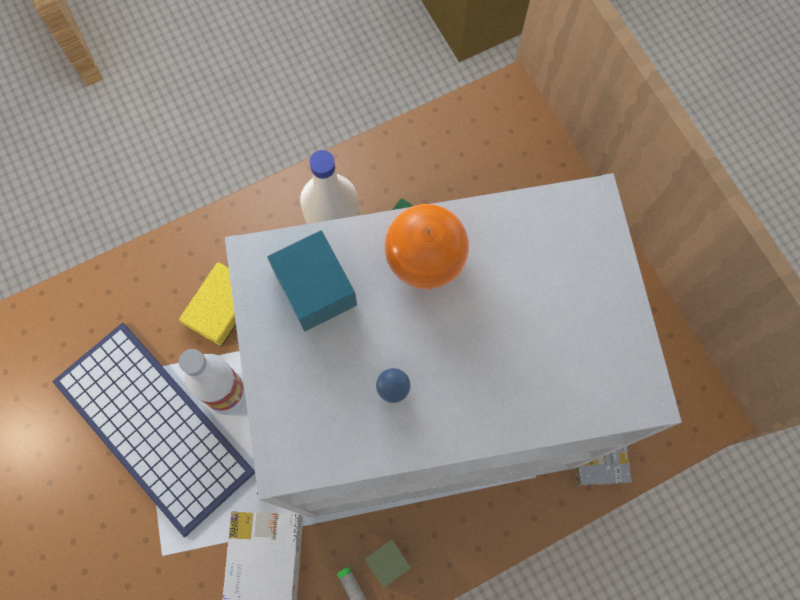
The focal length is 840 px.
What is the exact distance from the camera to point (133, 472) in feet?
3.890

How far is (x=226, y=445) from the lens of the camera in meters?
1.197

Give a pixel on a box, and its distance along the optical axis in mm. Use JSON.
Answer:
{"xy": [313, 280], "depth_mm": 744}

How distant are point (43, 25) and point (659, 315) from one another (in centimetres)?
182.2

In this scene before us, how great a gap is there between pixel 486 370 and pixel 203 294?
1.979ft

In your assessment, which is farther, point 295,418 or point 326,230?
point 326,230

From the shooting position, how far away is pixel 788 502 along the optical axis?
1909mm

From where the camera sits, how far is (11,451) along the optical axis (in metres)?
1.207

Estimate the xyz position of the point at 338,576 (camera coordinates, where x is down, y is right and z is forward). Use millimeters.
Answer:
(378, -84, 1150)

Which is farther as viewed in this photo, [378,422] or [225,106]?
[225,106]

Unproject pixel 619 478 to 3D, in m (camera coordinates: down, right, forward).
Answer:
(0.249, 0.307, 1.175)

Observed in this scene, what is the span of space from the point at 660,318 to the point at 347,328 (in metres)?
0.663

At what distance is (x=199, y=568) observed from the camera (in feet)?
3.819

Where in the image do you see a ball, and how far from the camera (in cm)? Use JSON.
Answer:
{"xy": [393, 385], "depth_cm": 73.1}

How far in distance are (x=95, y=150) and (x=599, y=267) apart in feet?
5.555

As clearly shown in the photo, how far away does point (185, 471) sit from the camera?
1.184m

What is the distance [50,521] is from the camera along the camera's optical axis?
46.45 inches

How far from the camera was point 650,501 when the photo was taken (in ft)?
6.258

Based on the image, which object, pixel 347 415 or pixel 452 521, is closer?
pixel 347 415
